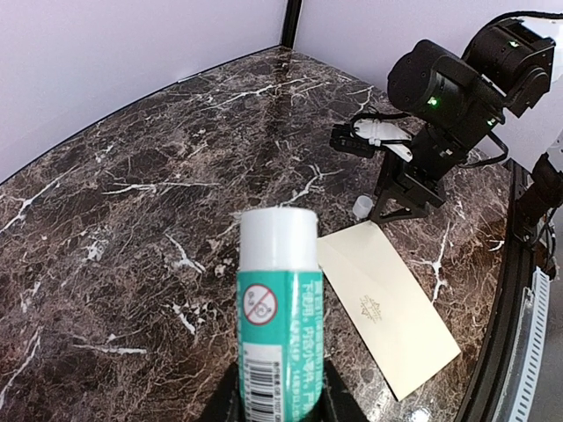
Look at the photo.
To grasp the small white cap at (x=278, y=236), what opening width is needed (centimeters)? Roughly is fine. Don't use digits.
two centimetres
In the actual world, the glue stick at (x=280, y=277) is how far from the small white cap at (x=278, y=236) (centimeters)? Roughly is fine. Don't use digits.
one centimetre
